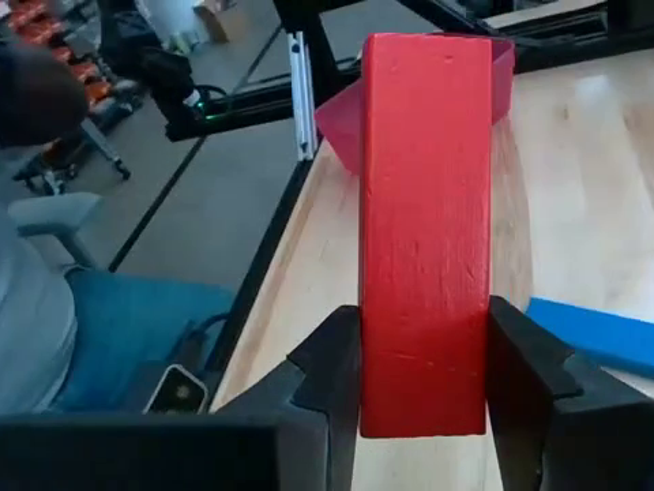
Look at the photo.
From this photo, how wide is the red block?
Approximately 0.027 m.

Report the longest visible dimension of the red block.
Approximately 0.085 m.

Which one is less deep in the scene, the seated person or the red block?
The red block.

